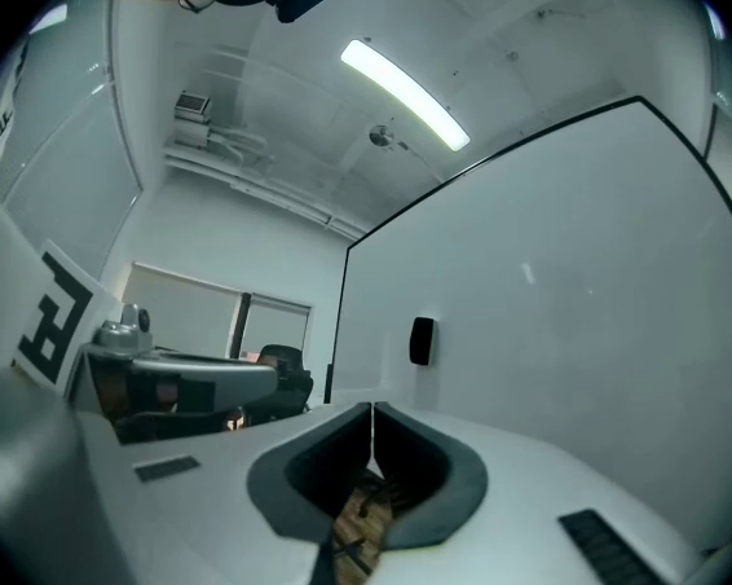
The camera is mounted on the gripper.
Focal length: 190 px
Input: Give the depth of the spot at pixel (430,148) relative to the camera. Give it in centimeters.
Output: In this image, the depth of the spot at pixel (430,148) is roughly 194.4 centimeters.
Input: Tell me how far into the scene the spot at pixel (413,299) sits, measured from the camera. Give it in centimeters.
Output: In camera coordinates, the spot at pixel (413,299) has a depth of 53.4 centimeters.
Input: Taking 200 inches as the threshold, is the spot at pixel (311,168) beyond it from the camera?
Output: no
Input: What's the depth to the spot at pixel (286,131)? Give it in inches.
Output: The spot at pixel (286,131) lies at roughly 75.4 inches from the camera.
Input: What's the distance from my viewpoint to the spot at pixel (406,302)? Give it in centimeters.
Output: From where the picture was taken, the spot at pixel (406,302) is about 55.1 centimeters away.
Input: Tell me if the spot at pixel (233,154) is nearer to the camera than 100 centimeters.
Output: no
